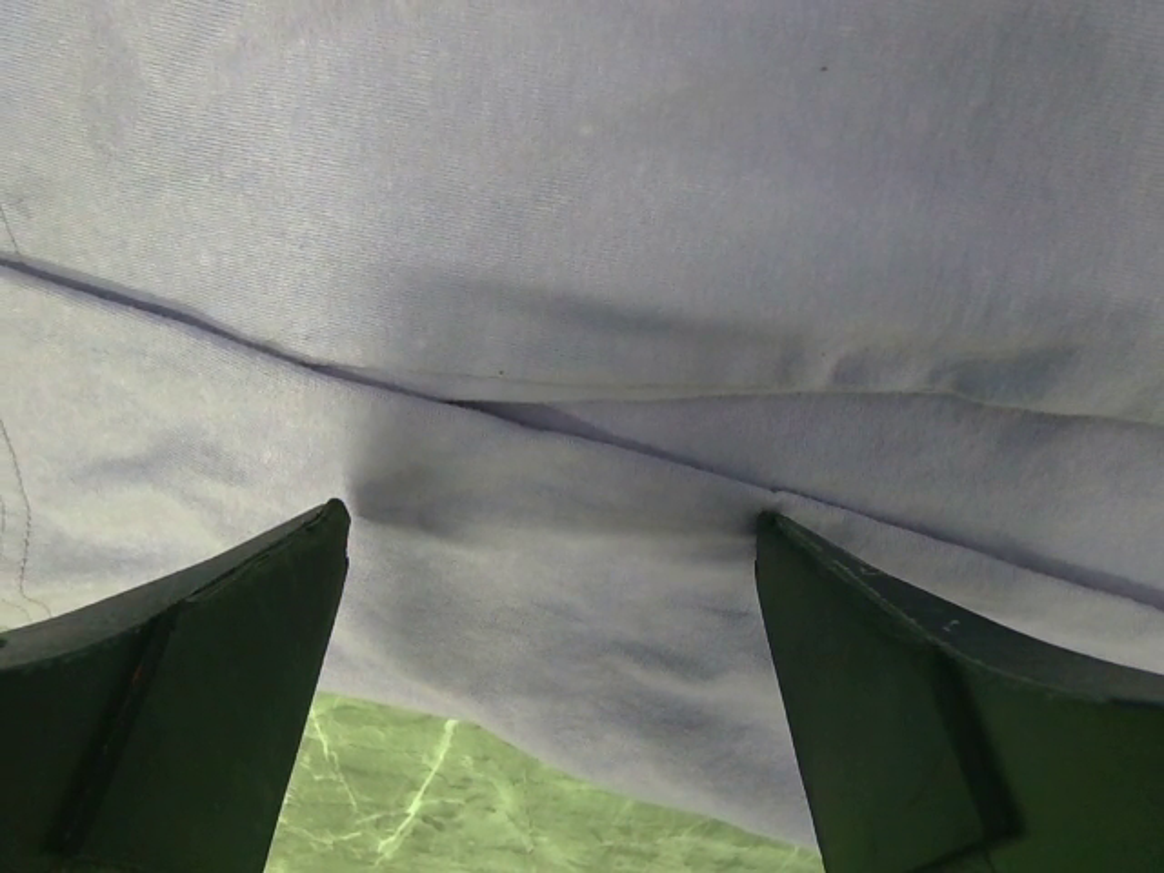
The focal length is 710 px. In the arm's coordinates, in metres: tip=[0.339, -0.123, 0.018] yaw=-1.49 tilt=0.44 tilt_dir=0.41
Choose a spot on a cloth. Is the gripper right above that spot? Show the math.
Cloth: pixel (571, 286)
Where the gripper would land: (559, 502)
Offset right in the image ≈ 0.003 m
Offset up in the image ≈ 0.049 m
Image right, in the arm's axes = (cos(yaw), sin(yaw)) = (cos(-1.49), sin(-1.49)) = (0.081, -0.997)
Image up, in the arm's axes = (-sin(yaw), cos(yaw)) = (0.997, 0.081)
Move = offset right · image right + offset up · image up = 0.003 · (0.081, -0.997) + 0.049 · (0.997, 0.081) = (0.049, 0.001) m
New position = tip + move = (0.339, -0.123) + (0.049, 0.001) = (0.388, -0.122) m
Distance to move = √(0.049² + 0.001²) = 0.049 m
Lined up (within 0.02 m)? 0.049 ≥ 0.02, so no
